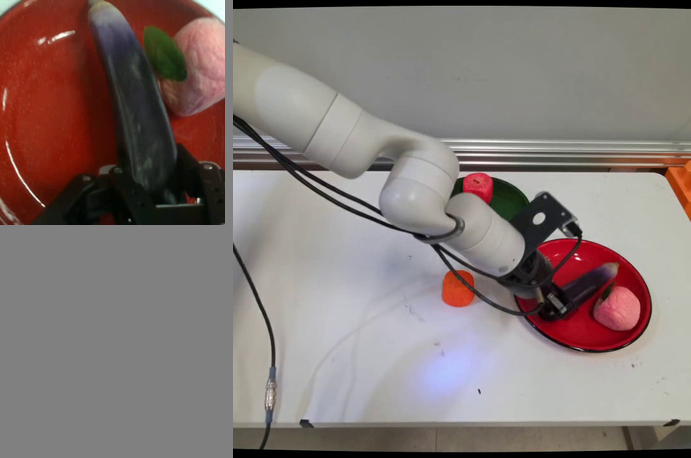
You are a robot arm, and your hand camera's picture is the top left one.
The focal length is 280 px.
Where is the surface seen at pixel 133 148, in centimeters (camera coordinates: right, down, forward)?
(1.2, 2.1, 16.4)

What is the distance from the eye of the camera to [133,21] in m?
0.27

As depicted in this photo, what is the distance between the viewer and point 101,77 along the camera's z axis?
25.4cm

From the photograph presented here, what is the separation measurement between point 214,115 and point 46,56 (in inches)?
6.24

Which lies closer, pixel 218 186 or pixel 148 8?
pixel 218 186

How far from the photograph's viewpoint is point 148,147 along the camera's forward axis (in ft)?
0.54

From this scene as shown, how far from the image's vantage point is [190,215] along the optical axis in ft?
0.35

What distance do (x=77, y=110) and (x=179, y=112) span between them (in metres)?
0.08

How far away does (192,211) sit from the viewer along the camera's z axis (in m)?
0.11

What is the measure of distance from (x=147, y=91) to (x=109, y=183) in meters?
0.07

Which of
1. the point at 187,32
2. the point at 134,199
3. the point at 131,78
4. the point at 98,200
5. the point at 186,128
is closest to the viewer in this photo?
the point at 134,199

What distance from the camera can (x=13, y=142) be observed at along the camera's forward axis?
22.0 centimetres

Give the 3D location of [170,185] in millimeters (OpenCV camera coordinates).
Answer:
(32, 40, 159)

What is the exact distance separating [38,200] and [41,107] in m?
0.07

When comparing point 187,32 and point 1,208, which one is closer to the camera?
point 1,208

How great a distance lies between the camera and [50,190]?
0.21 metres

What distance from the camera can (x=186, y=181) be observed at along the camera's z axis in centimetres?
15.0

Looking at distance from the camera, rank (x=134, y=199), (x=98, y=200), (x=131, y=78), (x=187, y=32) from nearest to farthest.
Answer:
(x=134, y=199) < (x=98, y=200) < (x=131, y=78) < (x=187, y=32)

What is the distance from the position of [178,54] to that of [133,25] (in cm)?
7.8

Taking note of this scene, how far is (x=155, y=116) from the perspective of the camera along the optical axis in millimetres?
173

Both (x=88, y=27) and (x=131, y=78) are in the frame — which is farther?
(x=88, y=27)

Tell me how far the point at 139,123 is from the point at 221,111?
0.397 feet

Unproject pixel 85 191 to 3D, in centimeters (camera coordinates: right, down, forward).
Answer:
(-1.2, 3.4, 12.2)
